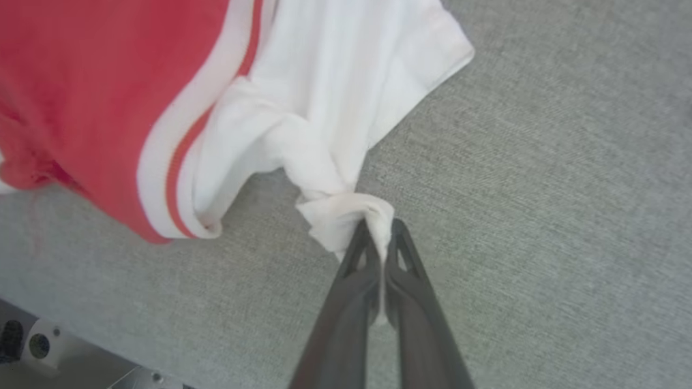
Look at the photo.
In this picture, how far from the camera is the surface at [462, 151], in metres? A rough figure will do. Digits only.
0.11

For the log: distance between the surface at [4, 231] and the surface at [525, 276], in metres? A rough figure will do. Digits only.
0.19

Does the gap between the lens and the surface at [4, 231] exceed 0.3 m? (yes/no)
no

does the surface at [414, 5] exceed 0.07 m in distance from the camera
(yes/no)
yes

